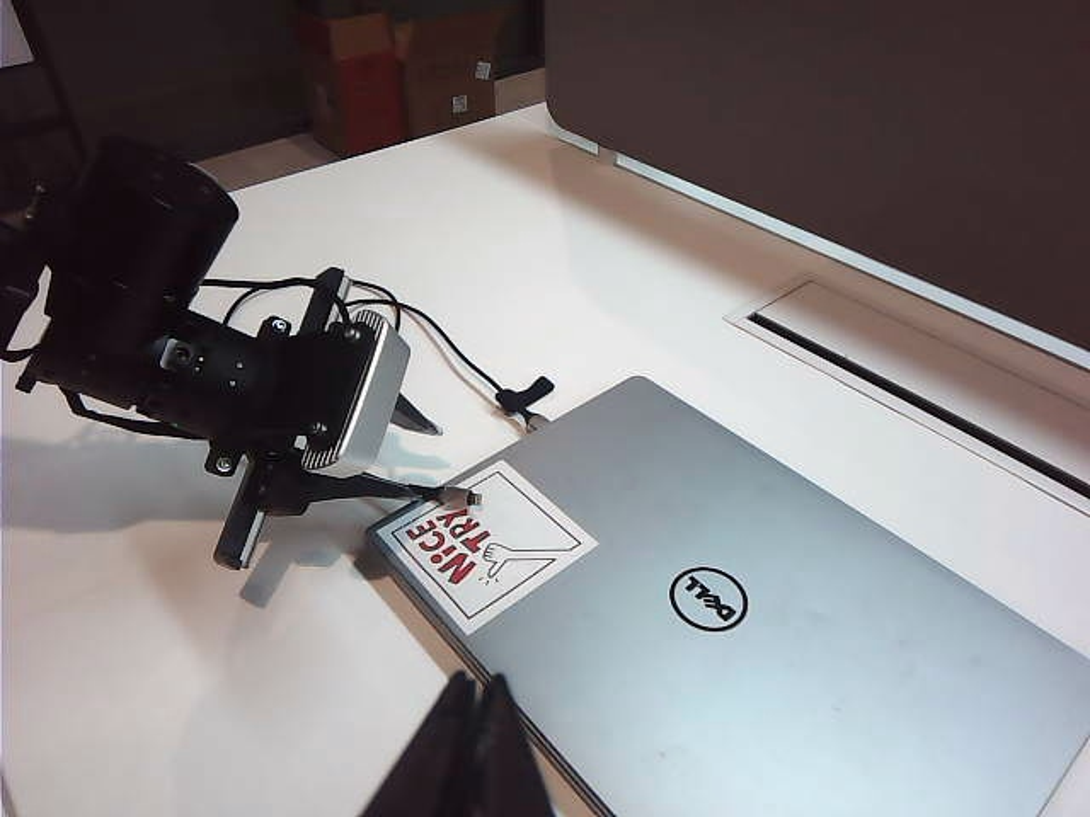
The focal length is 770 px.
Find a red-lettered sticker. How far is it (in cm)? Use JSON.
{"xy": [479, 557], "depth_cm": 42.5}
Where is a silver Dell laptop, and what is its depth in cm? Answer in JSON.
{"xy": [712, 639], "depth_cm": 38.7}
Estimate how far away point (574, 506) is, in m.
0.455
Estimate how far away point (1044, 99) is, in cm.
51.1
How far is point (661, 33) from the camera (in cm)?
73.2
